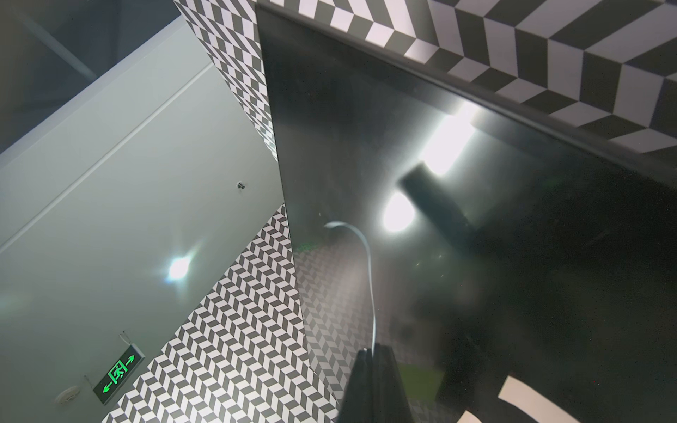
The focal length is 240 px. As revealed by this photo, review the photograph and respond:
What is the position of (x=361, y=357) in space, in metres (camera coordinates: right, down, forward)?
(0.003, 0.045, 0.082)

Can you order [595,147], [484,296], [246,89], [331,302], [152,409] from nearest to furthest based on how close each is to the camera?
[595,147]
[484,296]
[331,302]
[246,89]
[152,409]

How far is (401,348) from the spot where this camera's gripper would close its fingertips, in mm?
68

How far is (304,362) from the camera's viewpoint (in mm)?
752

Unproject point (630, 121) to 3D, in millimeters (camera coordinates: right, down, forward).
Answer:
(165, -55, 140)

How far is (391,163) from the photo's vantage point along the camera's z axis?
96 millimetres

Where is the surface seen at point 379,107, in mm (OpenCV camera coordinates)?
(11, -40, 90)

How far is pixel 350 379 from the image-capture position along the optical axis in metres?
0.07

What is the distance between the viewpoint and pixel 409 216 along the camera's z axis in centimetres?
10.1

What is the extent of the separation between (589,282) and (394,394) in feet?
0.20

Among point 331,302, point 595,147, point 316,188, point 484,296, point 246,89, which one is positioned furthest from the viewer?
point 246,89

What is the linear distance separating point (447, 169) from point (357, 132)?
0.04m

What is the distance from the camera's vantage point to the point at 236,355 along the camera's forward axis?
2.574ft

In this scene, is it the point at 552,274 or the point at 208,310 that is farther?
the point at 208,310

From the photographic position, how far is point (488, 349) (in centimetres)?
9.9

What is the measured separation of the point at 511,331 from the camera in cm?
8.8

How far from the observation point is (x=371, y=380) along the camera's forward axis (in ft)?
0.24

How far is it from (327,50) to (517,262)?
0.10 metres

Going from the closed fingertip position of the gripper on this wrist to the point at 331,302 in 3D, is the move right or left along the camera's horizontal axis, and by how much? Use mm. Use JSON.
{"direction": "left", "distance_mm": 23}

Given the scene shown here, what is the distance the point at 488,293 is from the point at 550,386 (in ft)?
0.12

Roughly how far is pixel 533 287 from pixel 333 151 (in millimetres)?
97

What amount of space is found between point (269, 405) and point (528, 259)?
34.35 inches

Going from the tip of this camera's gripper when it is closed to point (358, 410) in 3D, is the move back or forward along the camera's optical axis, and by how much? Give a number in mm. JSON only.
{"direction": "back", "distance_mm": 33}

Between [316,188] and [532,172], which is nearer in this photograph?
[532,172]

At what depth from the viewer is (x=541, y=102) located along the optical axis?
15.9cm

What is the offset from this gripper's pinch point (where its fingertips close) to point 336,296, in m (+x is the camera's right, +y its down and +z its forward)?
(-0.018, 0.008, 0.101)

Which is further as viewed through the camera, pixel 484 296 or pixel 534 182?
pixel 484 296
